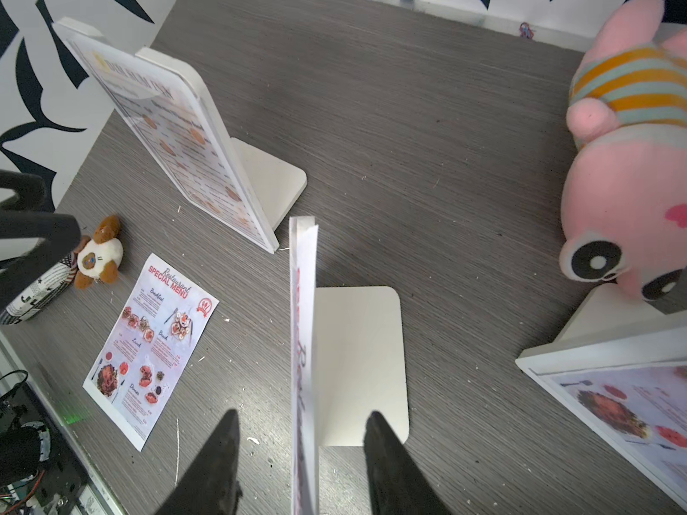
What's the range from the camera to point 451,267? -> approx. 32.0 centimeters
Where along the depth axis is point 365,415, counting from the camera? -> approx. 30.5 centimeters
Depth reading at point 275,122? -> approx. 41.0 centimeters
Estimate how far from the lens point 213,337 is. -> approx. 36.0 centimeters
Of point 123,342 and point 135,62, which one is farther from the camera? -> point 123,342
